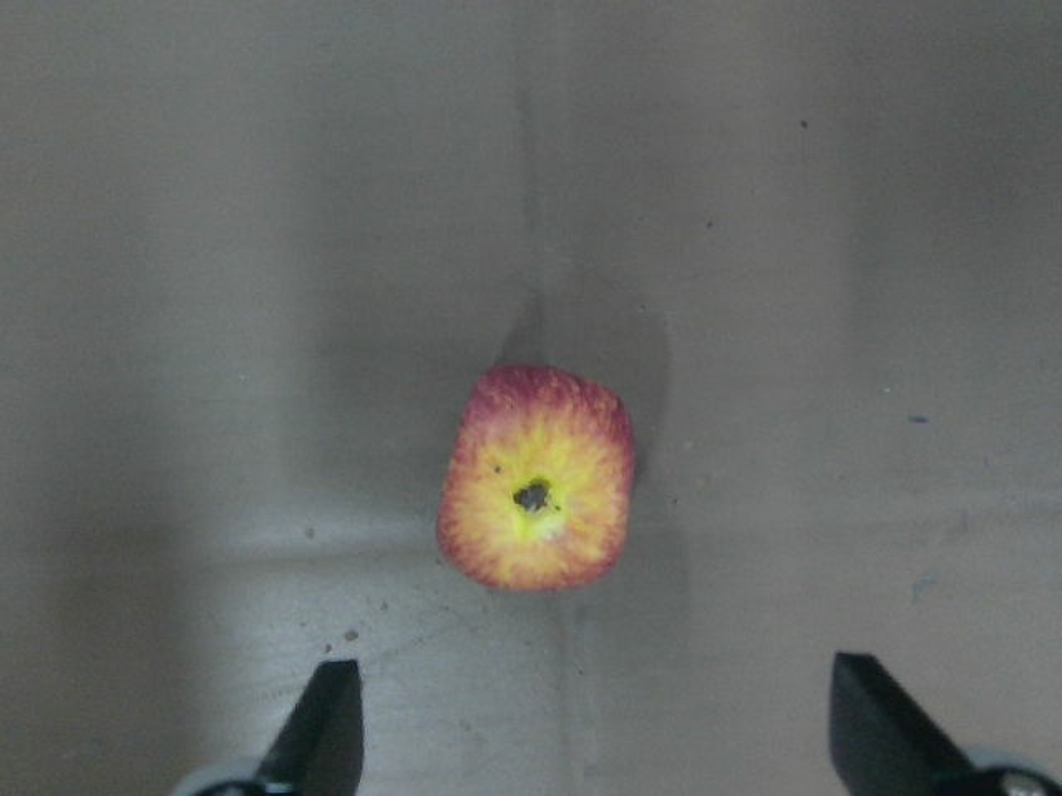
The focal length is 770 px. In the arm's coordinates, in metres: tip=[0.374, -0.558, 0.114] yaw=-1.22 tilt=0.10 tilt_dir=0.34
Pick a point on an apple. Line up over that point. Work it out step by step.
Apple: pixel (536, 493)
Spot straight below the gripper: (570, 564)
Error right in the picture ≈ -0.011 m
Error up in the picture ≈ 0.034 m
Picture right, in the arm's axes = (cos(yaw), sin(yaw)) = (cos(-1.22), sin(-1.22)) = (0.344, -0.939)
Picture up, in the arm's axes = (-sin(yaw), cos(yaw)) = (0.939, 0.344)
Move = error right × picture right + error up × picture up = -0.011 × (0.344, -0.939) + 0.034 × (0.939, 0.344) = (0.028, 0.022) m
Goal = tip + move = (0.374, -0.558) + (0.028, 0.022) = (0.402, -0.536) m
Length of the move = √(0.028² + 0.022²) = 0.036 m
Already lined up (within 0.02 m)? 0.036 ≥ 0.02, so no
